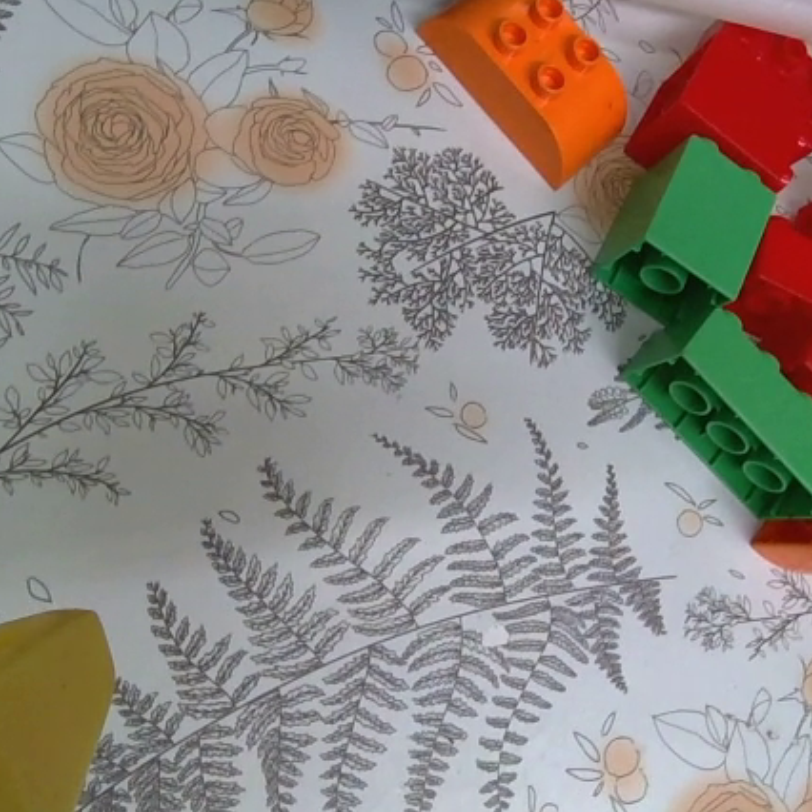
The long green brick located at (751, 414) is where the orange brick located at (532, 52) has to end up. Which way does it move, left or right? right
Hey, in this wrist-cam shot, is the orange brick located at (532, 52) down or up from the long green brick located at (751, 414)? up
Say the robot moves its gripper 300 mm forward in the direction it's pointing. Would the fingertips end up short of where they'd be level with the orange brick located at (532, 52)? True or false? false
